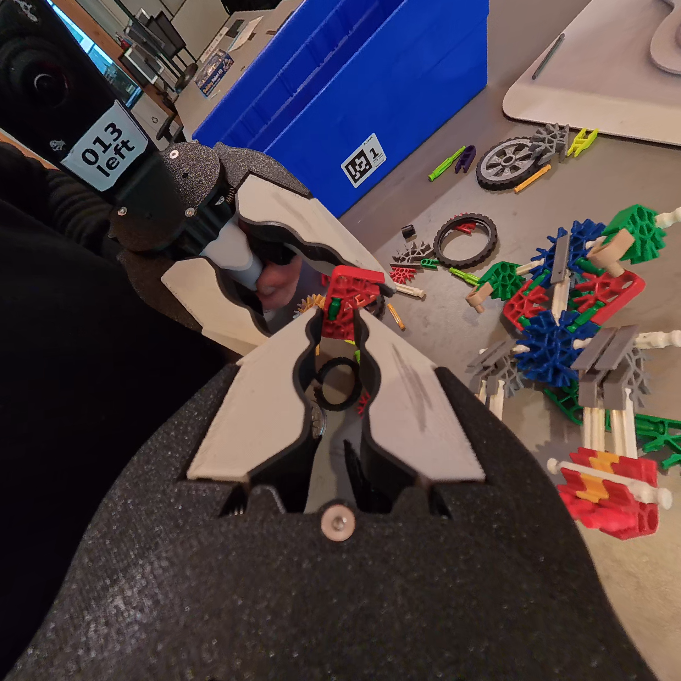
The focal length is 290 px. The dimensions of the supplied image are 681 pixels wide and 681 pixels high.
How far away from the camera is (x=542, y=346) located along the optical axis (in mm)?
136

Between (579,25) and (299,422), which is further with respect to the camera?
(579,25)

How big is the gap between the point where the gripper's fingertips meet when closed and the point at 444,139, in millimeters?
236

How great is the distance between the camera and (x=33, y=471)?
166 mm

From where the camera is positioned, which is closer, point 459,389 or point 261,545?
point 261,545

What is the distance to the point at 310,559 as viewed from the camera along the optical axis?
0.153 feet

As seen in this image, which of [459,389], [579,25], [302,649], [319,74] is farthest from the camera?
[319,74]

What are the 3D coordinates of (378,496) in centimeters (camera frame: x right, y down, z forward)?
(2.5, 10.2, 18.8)

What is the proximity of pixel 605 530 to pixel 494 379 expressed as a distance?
0.074 meters

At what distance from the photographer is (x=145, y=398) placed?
0.732 ft

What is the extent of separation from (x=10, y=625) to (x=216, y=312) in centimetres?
20.1

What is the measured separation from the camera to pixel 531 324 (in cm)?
13.7

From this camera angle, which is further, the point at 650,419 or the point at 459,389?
the point at 650,419

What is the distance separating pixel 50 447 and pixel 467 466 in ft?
0.768

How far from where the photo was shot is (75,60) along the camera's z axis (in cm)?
11.0

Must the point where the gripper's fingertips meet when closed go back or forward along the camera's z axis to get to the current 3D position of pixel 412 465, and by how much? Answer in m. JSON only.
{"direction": "back", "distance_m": 0.087}

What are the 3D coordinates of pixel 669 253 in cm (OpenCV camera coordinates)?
(17.7, -4.7, 15.4)

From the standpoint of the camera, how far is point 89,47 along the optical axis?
3.509 m

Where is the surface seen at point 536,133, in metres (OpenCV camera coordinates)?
(0.141, -0.149, 0.206)

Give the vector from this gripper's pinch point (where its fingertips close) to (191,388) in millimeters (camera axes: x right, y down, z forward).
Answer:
(-137, 59, 110)

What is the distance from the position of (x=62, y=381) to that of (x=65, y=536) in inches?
3.72

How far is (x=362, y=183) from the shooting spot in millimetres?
292

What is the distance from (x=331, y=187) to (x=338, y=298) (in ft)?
0.626

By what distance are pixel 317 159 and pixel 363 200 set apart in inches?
2.69

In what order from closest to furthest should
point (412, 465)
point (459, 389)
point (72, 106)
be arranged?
point (412, 465), point (459, 389), point (72, 106)

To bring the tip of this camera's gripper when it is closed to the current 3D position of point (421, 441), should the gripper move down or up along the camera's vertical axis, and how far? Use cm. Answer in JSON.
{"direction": "down", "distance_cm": 4.0}

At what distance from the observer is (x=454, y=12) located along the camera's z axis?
21.2 centimetres
